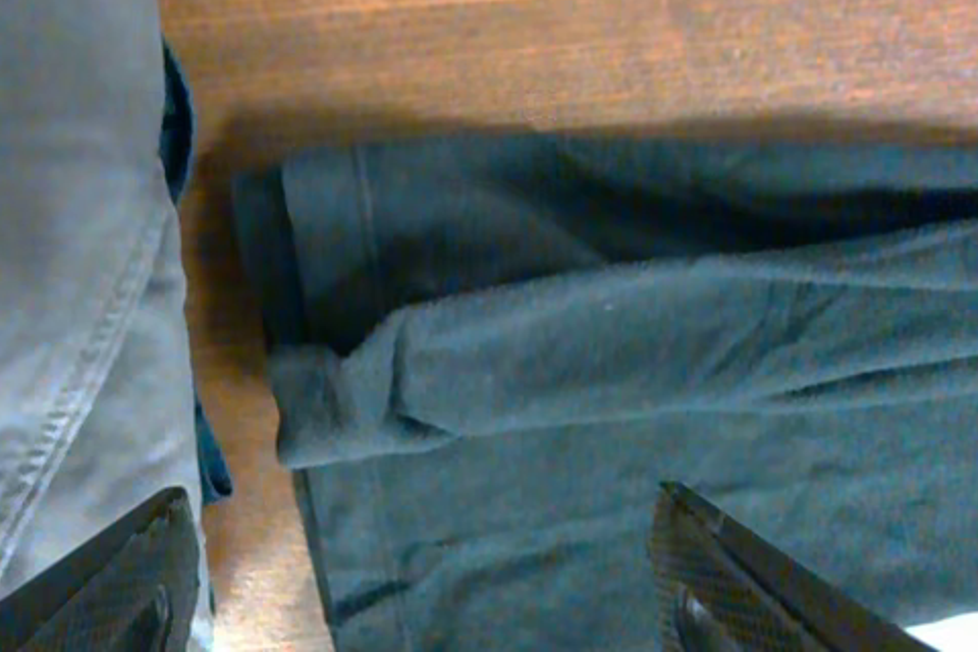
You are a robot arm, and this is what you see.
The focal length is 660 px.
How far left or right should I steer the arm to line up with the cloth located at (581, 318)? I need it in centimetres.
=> Around 4.7 centimetres right.
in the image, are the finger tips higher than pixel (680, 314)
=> No.
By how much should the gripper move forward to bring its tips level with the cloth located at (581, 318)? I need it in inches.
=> It's 4.1 inches.
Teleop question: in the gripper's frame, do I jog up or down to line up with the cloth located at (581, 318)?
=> Go down.
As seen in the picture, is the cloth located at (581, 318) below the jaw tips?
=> No.
